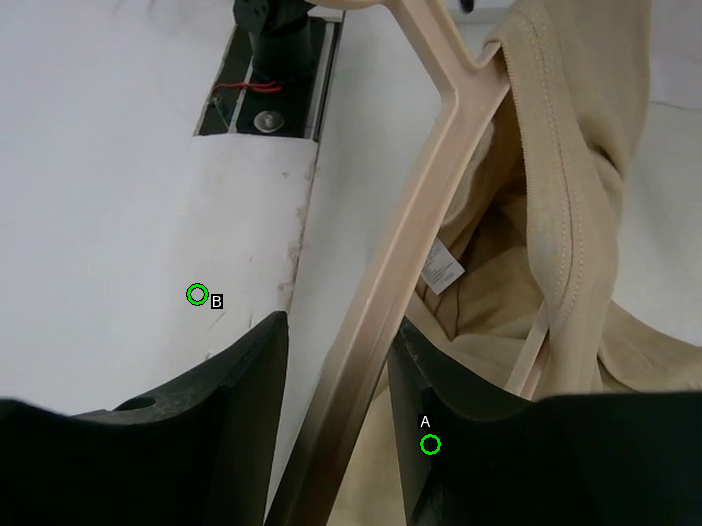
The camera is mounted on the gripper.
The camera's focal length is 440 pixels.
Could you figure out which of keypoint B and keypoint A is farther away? Keypoint B.
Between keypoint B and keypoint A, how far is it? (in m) 0.315m.
